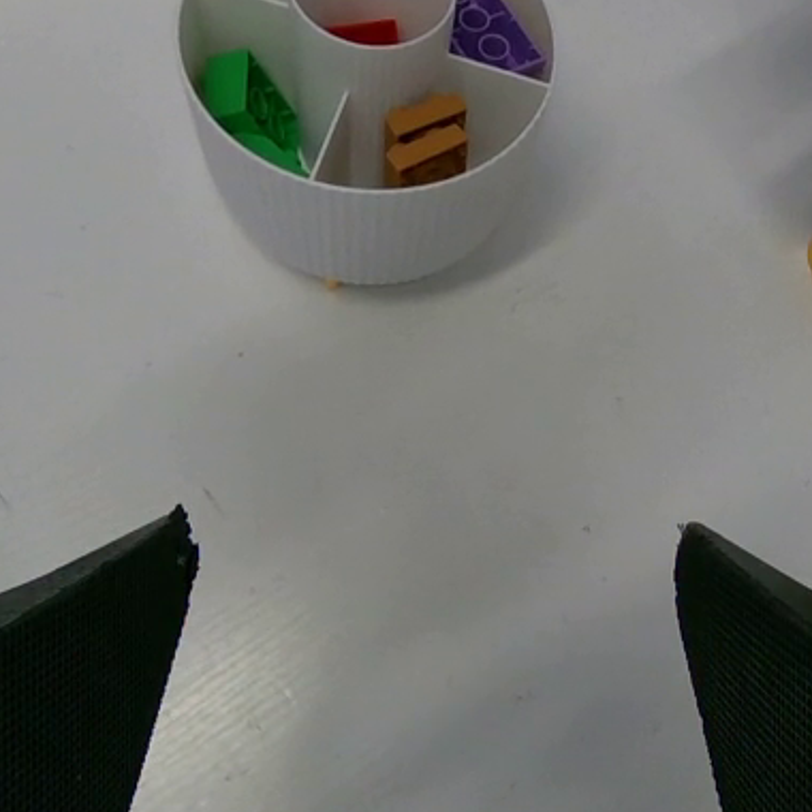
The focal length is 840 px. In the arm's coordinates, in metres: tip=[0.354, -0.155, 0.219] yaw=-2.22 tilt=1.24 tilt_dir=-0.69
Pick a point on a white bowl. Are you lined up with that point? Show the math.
White bowl: pixel (325, 225)
Where the gripper would land if lowered vertically: (395, 652)
Offset right in the picture ≈ -0.035 m
Offset up in the picture ≈ 0.154 m
Picture right, in the arm's axes = (cos(yaw), sin(yaw)) = (cos(-2.22), sin(-2.22)) = (-0.605, -0.797)
Picture up, in the arm's axes = (-sin(yaw), cos(yaw)) = (0.797, -0.605)
Move = offset right × picture right + offset up × picture up = -0.035 × (-0.605, -0.797) + 0.154 × (0.797, -0.605) = (0.144, -0.065) m
New position = tip + move = (0.354, -0.155) + (0.144, -0.065) = (0.498, -0.220) m
Length of the move = √(0.144² + (-0.065)²) = 0.158 m
Lined up (within 0.02 m)? 0.158 ≥ 0.02, so no
